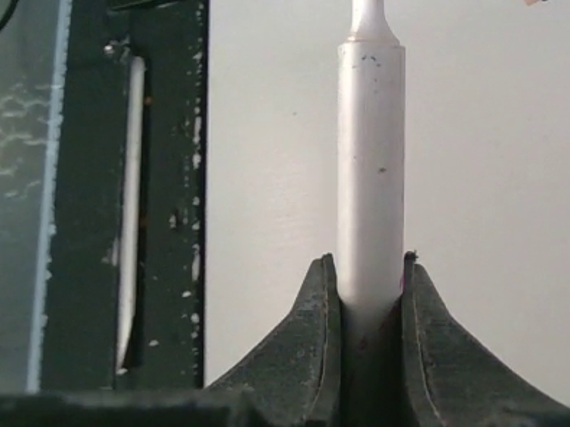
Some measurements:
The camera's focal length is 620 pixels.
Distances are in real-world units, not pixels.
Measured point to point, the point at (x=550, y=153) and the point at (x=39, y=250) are 14.4in apart.
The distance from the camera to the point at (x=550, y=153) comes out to 14.2in.
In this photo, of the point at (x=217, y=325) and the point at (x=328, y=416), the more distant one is the point at (x=217, y=325).
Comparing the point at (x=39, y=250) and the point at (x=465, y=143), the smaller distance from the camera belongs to the point at (x=465, y=143).
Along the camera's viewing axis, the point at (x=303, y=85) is 17.3in out.
